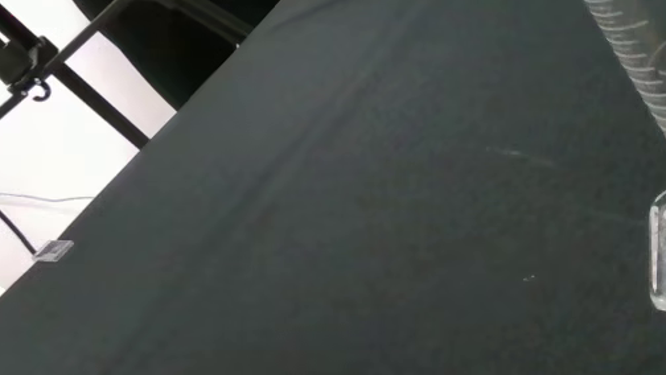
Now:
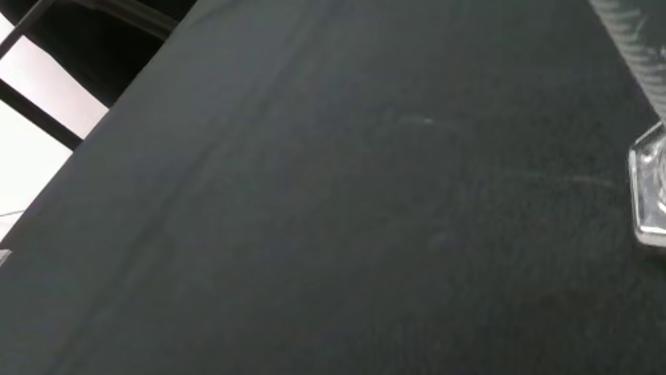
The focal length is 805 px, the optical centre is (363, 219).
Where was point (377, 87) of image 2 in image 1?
[460, 111]
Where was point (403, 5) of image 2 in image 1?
[491, 29]
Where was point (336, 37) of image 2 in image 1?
[417, 56]
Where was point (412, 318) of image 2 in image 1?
[493, 357]
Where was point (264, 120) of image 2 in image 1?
[339, 134]
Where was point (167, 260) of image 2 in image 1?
[231, 268]
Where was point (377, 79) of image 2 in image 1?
[460, 102]
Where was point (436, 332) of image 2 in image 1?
out of view
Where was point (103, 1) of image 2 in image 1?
[182, 2]
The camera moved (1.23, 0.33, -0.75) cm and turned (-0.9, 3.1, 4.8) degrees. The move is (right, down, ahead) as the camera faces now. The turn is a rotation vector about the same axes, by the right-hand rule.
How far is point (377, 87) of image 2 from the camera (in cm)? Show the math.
Same point in image 1: (460, 111)
Lens distortion: small
With the camera's turn undone = (460, 111) rotated by (0.9, -3.1, -4.8) degrees = (406, 93)
Shift in x = 406 - 377 = 29 px
Pixels from centre = 406 - 363 = 43 px
Depth = (focal length * move right - pixels from centre * move ahead) / shift = (805 * 1.23 - 43 * (-0.75)) / 29 = (990.15 - (-32.25)) / 29 = 1022.4 / 29 = 35.3 cm
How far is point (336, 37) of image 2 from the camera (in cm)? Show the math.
Same point in image 1: (417, 56)
Lens distortion: small
With the camera's turn undone = (417, 56) rotated by (0.9, -3.1, -4.8) degrees = (359, 41)
Shift in x = 359 - 336 = 23 px
Pixels from centre = 359 - 363 = -4 px
Depth = (focal length * move right - pixels from centre * move ahead) / shift = (805 * 1.23 - (-4) * (-0.75)) / 23 = (990.15 - 3) / 23 = 987.15 / 23 = 42.9 cm
